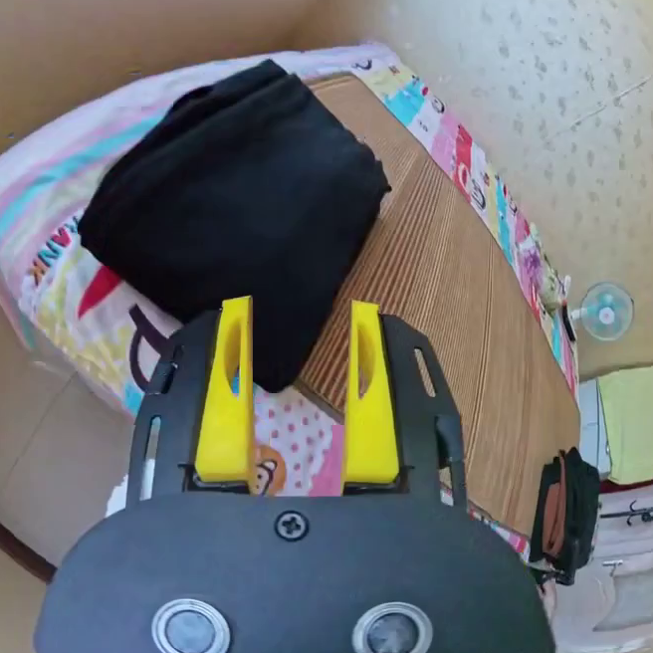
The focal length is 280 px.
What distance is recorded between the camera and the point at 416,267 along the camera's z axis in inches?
24.17

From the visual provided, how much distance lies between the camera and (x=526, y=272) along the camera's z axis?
1281 millimetres

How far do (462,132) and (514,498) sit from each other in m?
1.785

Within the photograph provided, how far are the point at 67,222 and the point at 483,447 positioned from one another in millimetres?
898

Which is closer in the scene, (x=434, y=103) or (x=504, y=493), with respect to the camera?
(x=504, y=493)

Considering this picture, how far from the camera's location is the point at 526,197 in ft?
4.849

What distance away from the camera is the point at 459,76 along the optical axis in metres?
1.113

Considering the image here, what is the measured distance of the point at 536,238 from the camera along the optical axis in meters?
1.277

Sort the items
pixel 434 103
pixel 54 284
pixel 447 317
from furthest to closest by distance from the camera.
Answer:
pixel 434 103 → pixel 447 317 → pixel 54 284

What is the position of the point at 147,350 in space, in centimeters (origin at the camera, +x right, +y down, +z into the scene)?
(-18.0, 2.7, 24.8)

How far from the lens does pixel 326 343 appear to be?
40.9 centimetres

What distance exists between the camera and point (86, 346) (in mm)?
216

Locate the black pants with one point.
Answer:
[236,203]

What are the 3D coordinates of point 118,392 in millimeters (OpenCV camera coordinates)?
(-206, 70, 230)

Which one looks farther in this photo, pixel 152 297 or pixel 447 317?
pixel 447 317

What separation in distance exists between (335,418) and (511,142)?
1.899m

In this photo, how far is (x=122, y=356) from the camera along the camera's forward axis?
235 mm

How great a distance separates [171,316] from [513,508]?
1059 mm
